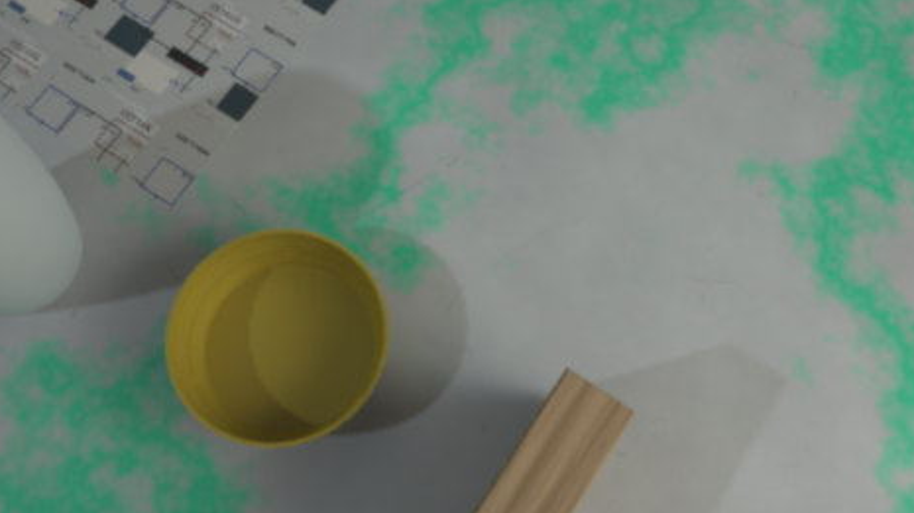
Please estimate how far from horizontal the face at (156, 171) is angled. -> Roughly 0 deg
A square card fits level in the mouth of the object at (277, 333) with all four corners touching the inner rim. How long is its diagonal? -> Roughly 3.0 inches
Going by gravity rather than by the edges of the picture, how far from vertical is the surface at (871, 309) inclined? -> Roughly 90 deg
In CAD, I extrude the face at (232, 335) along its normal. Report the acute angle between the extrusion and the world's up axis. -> Roughly 0 deg
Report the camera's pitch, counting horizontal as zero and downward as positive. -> Roughly 73 deg
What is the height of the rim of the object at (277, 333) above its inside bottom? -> Roughly 0.9 inches
